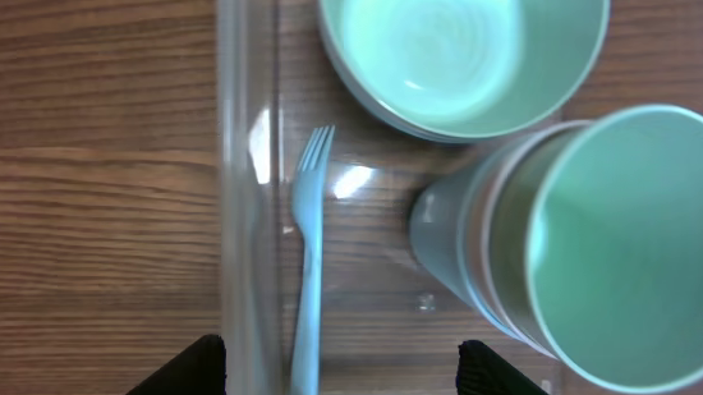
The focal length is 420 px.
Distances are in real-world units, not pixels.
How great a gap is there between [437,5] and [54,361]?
262 mm

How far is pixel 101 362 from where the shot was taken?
206 millimetres

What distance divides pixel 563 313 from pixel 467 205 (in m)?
0.064

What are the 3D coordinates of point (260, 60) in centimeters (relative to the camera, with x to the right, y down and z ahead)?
(-4.8, -7.2, 21.8)

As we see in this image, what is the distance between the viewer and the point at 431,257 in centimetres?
19.0

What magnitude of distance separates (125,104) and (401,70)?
14.0 centimetres

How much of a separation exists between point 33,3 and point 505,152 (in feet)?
0.765

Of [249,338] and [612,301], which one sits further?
[249,338]

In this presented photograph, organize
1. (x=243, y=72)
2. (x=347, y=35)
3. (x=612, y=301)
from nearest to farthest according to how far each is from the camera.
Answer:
1. (x=612, y=301)
2. (x=347, y=35)
3. (x=243, y=72)

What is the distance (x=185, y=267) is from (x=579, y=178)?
186 millimetres

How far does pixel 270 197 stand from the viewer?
218mm

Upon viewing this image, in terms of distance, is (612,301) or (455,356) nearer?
(612,301)

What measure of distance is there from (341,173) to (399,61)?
6.3cm

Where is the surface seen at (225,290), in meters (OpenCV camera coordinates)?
(-0.066, 0.049, 0.214)

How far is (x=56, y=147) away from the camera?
0.204m

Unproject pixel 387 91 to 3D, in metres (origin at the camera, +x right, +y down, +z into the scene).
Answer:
(0.017, -0.051, 0.201)

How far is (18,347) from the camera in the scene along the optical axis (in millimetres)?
201

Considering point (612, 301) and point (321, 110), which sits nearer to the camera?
point (612, 301)

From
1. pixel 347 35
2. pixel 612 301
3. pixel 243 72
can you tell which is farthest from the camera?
pixel 243 72

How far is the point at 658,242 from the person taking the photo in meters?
0.140

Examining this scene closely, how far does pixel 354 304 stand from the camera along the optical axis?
0.732 ft

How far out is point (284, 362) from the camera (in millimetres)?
218

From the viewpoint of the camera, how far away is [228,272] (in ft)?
0.704
